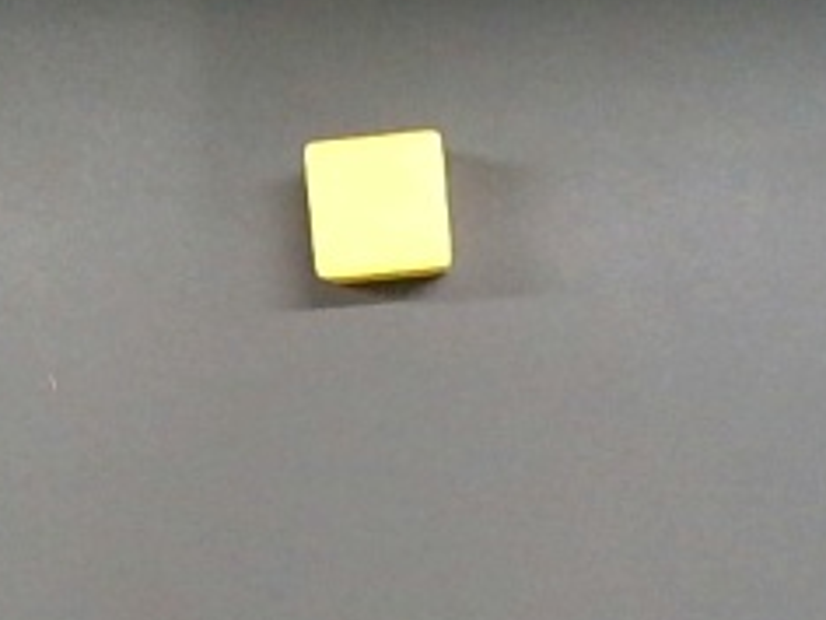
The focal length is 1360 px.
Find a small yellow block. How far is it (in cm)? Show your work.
Position in the image: (376, 187)
Edge pixels: (371, 138), (385, 277)
Size in pixels = √((385 - 371)² + (277 - 138)²) = 140 px
True size ≈ 5.0 cm
Depth = focal length · true size / size in pixels = 1360 · 5.0 / 140 = 48.6 cm
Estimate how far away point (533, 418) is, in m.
0.547
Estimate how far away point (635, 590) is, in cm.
55.2
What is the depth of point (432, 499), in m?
0.553
